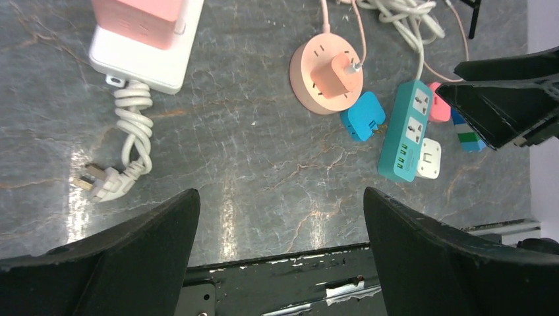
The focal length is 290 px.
Q1. If the teal power strip were perfectly sharp in this shot, would any blur on the pink block at column 142, row 20 come from it being behind the focus or in front of the focus?
A1. in front of the focus

Q2. Would the teal power strip lead if the pink block at column 142, row 20 and the teal power strip got reeled in toward the camera together?
A2. no

Q3. Turn the picture a full 360 degrees. Is the pink block at column 142, row 20 now to the right or left of the plug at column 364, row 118?
A3. left

Q4. Sweeping a sheet leftward across the whole view, which ends up covered last: the pink block at column 142, row 20 or the teal power strip?
A4. the pink block

Q5. Hit the teal power strip sideways toward the nearest side edge of the frame. Which way is that, right or left?
A5. right

Q6. Which direction, right or left, do you sweep the plug to get it closer to the gripper, as the camera sees it?
A6. left

